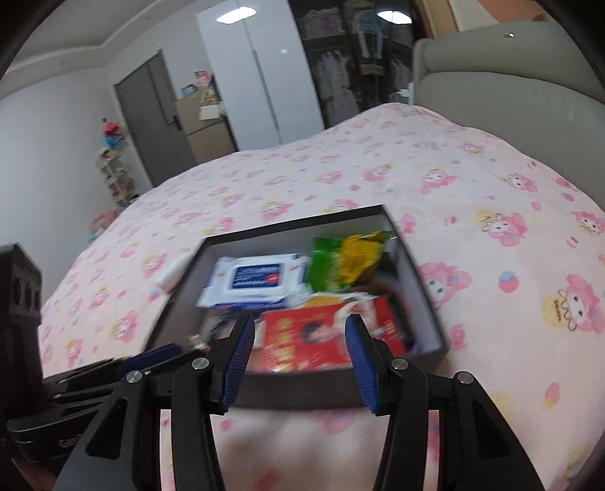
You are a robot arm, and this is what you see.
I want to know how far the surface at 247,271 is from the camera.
333 mm
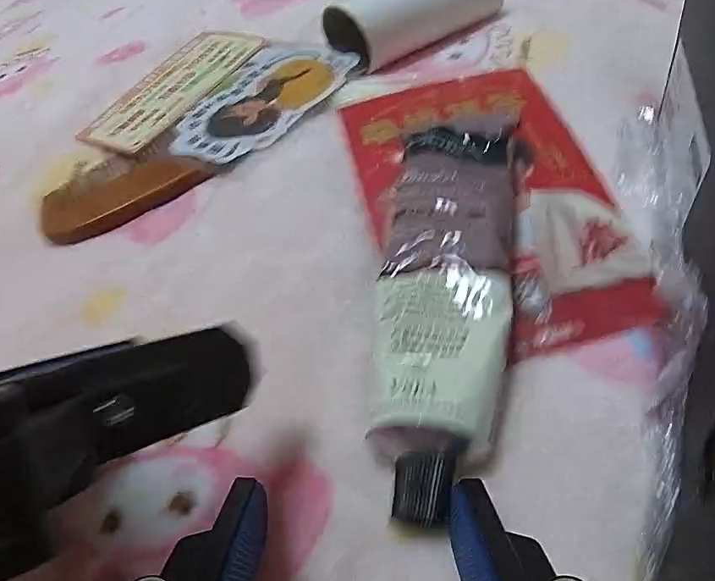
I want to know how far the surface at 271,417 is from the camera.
135 mm
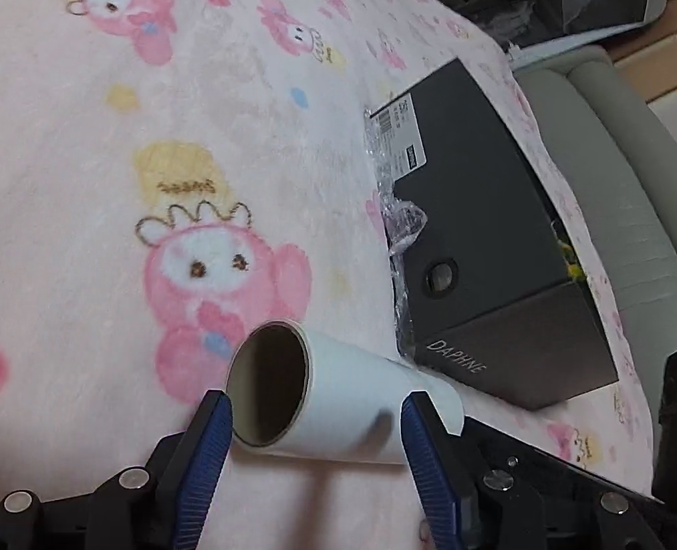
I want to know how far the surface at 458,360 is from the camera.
265 mm
